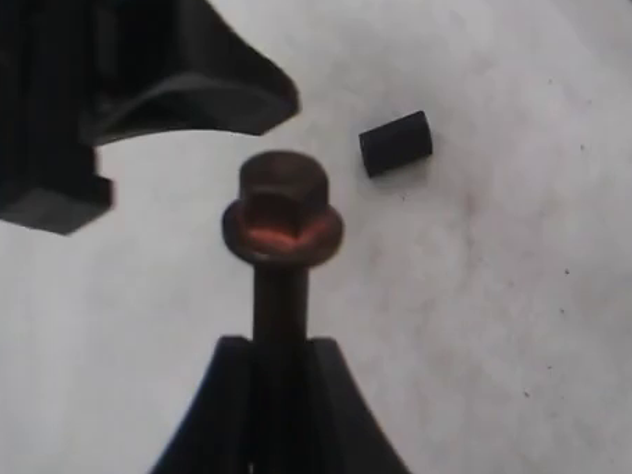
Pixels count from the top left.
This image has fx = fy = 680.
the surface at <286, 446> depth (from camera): 0.103m
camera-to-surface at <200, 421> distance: 0.093m
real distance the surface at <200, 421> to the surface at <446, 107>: 0.255m
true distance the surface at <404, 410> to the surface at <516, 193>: 0.107m
